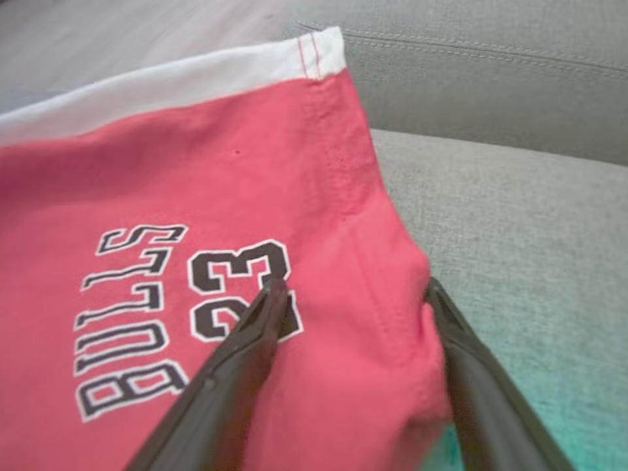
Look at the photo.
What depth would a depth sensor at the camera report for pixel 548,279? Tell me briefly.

Its depth is about 9.1 cm.

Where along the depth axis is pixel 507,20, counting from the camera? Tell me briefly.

Roughly 24.8 cm from the viewpoint.

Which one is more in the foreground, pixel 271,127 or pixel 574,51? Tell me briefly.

I'd say pixel 271,127.

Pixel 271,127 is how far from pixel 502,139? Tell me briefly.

My estimate is 23.2 cm.

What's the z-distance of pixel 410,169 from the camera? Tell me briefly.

Roughly 13.5 cm.

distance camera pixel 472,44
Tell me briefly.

Its depth is about 25.5 cm.

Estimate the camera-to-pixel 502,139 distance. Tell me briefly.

Depth: 26.9 cm.

